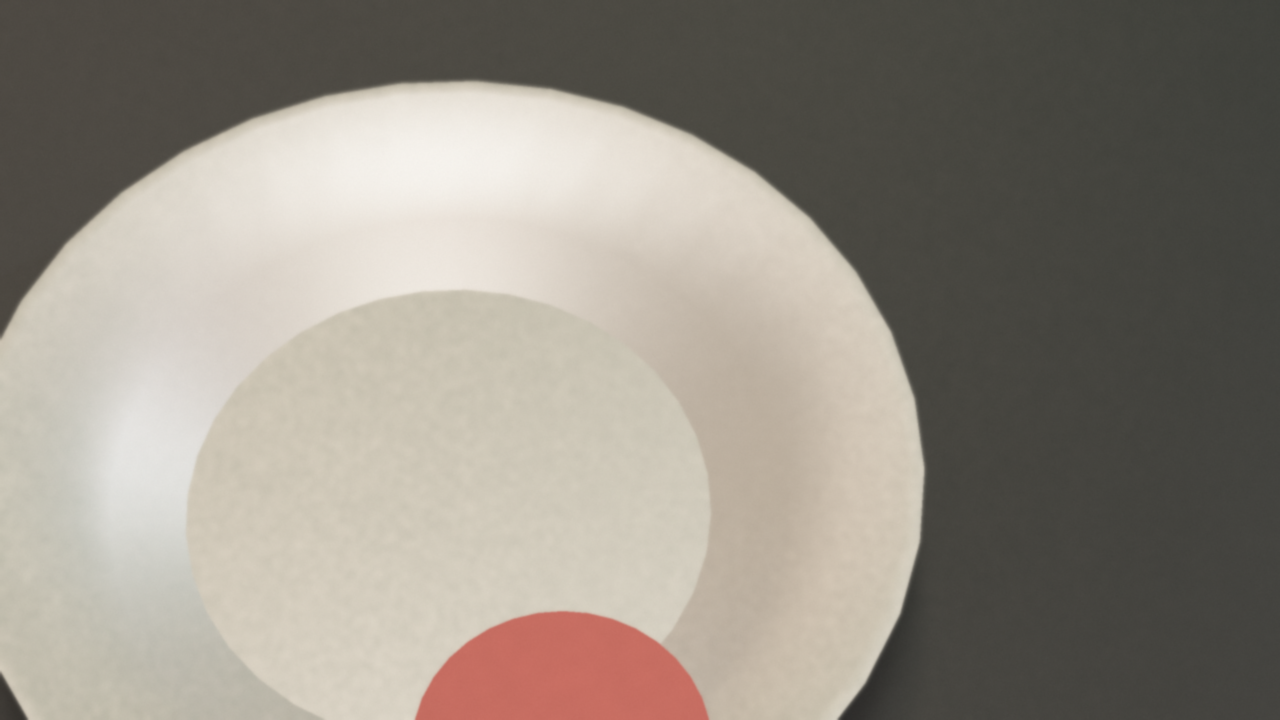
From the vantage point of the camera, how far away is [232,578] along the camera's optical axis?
457 mm

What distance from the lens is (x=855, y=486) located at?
455 mm

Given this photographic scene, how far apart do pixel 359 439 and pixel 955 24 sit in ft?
0.521

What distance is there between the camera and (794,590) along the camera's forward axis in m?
0.448

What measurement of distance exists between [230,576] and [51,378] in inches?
1.92

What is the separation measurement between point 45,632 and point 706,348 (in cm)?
13.2

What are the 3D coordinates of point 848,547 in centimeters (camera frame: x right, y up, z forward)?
(3.6, -3.3, 44.8)

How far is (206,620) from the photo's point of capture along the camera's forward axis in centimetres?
45.1

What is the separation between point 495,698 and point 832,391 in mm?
217

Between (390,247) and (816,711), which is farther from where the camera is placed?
(390,247)

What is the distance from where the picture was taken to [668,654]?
261mm

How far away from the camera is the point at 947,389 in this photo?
0.487 metres

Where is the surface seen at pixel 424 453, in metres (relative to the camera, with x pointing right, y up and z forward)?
(-0.040, -0.017, 0.472)

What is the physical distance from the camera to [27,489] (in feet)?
1.476

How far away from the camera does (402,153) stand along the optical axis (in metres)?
0.494

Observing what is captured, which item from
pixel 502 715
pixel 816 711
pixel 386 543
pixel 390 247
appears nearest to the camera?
pixel 502 715

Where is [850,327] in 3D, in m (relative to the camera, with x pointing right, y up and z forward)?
(0.039, 0.006, 0.470)

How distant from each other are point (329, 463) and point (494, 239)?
56 mm

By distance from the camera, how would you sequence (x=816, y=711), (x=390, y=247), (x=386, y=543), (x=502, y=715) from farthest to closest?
(x=390, y=247) → (x=386, y=543) → (x=816, y=711) → (x=502, y=715)

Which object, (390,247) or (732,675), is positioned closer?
(732,675)

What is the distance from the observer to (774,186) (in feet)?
1.682

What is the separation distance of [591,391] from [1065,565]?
0.305 feet
